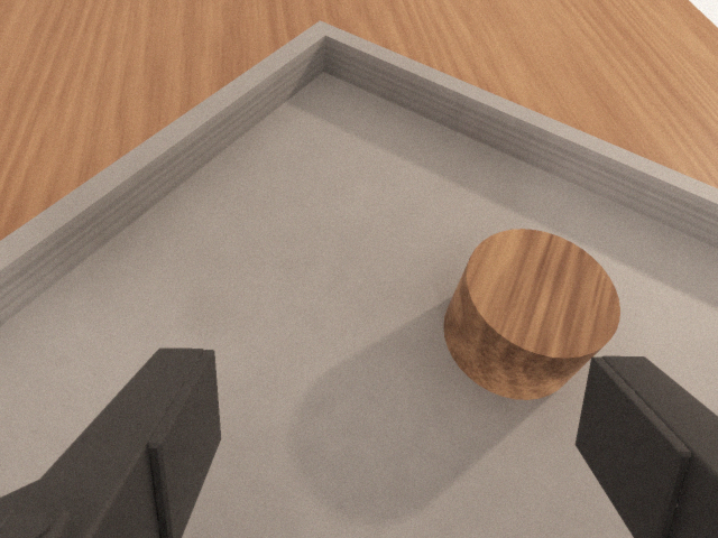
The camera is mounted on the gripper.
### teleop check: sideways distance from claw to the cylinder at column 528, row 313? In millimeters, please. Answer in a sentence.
Centering the tool tip on the cylinder at column 528, row 313 calls for a sideways translation of 31 millimeters right.

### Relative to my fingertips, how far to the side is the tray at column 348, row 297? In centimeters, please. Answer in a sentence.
Measured left/right from the fingertips, the tray at column 348, row 297 sits 1.1 centimeters left.

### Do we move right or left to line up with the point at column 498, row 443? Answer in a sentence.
In the photo, the point at column 498, row 443 is found to the right of the gripper.

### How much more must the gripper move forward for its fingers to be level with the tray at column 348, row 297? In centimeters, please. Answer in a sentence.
Depth-wise, along the approach, the tray at column 348, row 297 lies in front of the fingers by 4.7 centimeters.

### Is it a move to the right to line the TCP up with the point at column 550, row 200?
yes

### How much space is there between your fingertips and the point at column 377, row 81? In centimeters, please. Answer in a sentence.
The gap from the gripper tips to the point at column 377, row 81 is around 13.9 centimeters.

